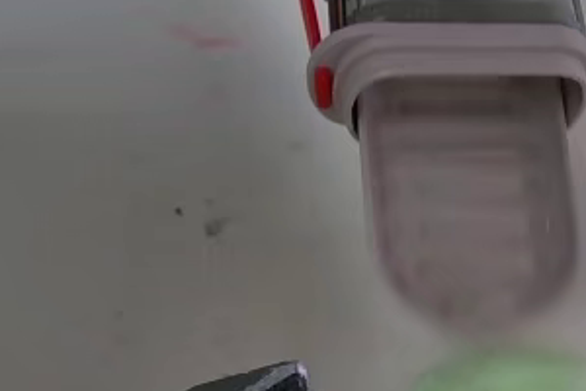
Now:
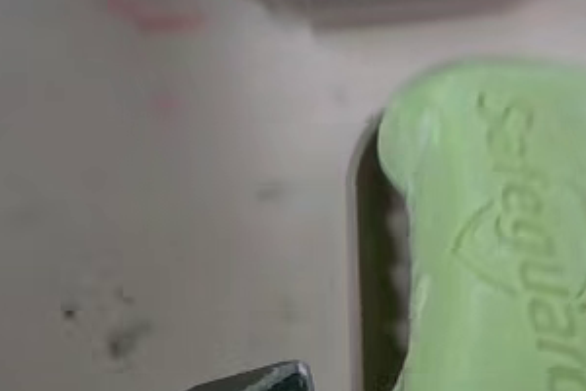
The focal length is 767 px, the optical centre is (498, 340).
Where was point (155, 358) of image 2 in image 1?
[227, 248]
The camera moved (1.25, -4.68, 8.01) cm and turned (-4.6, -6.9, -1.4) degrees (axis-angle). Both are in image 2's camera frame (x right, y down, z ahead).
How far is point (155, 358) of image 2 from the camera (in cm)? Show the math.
In image 1: (227, 248)
Lens distortion: small
Without the rotation = (227, 248) rotated by (4.6, 6.9, 1.4) degrees = (327, 184)
Disparity in y = 184 - 358 = -174 px
Pixels from centre = 184 - 340 = -156 px
Depth = (focal length × move down - pixels from centre × move ahead) / disparity = (767 × (-4.68) - (-156) × 8.01) / (-174) = (-3589.56 - (-1249.56)) / (-174) = -2340 / (-174) = 13.4 cm
